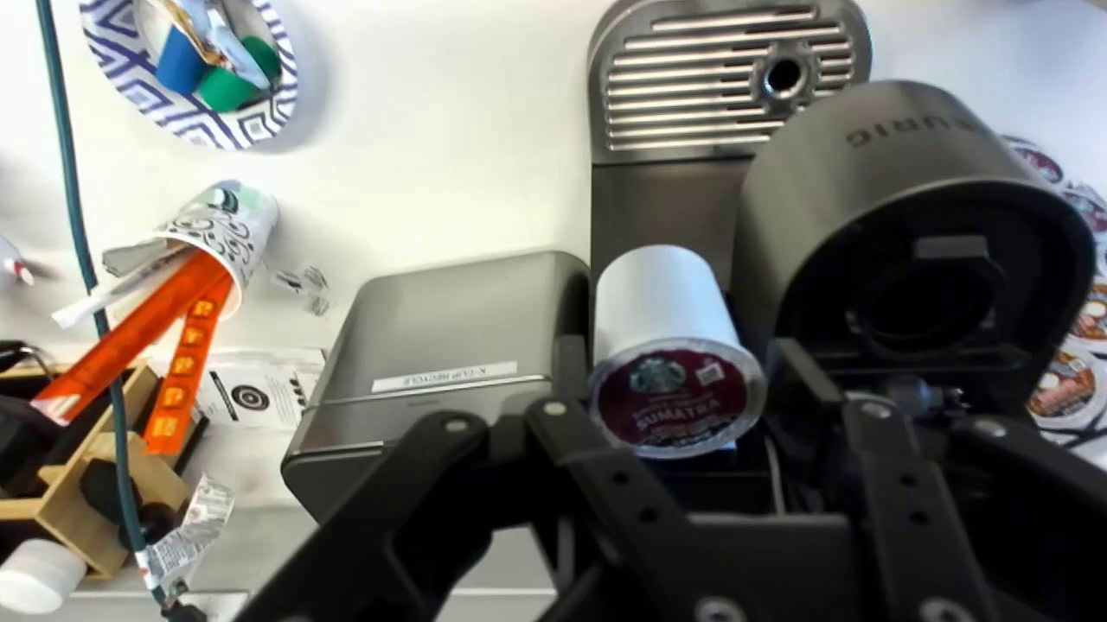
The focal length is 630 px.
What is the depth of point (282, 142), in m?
0.54
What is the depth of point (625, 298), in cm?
17.2
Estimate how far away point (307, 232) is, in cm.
60.0
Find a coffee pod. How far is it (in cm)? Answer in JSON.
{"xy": [678, 381], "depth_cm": 16.4}
